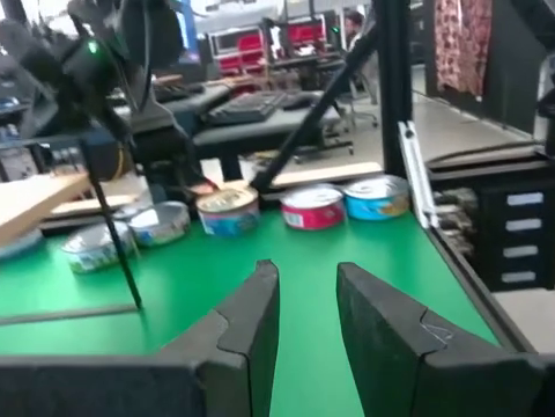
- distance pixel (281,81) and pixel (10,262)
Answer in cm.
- Looks like 345.3 centimetres.
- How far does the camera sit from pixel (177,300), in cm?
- It's roughly 38.1 centimetres from the lens.
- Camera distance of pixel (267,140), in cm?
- Maybe 88.9 centimetres.
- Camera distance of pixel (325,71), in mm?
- That's 3484 millimetres.
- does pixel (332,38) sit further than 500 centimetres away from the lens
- No.
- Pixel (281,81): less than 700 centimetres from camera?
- Yes.
